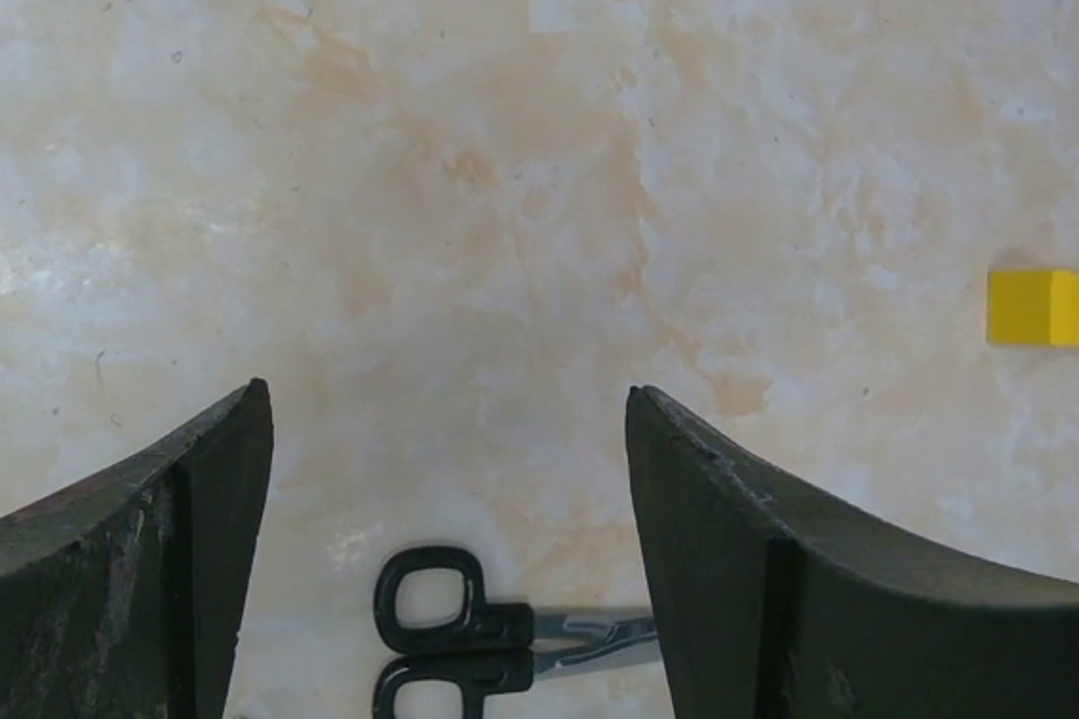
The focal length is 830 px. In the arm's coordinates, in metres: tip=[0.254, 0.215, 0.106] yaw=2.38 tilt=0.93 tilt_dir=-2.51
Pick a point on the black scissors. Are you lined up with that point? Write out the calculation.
Black scissors: at (507, 647)
Going straight down, the gripper lands at: (379, 375)
Offset right in the image: about 0.038 m
Offset up in the image: about -0.082 m
Image right, in the arm's axes = (cos(yaw), sin(yaw)) = (cos(2.38), sin(2.38)) = (-0.724, 0.690)
Image up, in the arm's axes = (-sin(yaw), cos(yaw)) = (-0.690, -0.724)
Move = offset right * image right + offset up * image up = 0.038 * (-0.724, 0.690) + (-0.082) * (-0.690, -0.724) = (0.029, 0.086) m
Target = tip + move = (0.254, 0.215) + (0.029, 0.086) = (0.283, 0.301) m
Length of the move = sqrt(0.029^2 + 0.086^2) = 0.091 m
Lined up (within 0.02 m)? 0.091 >= 0.02, so no
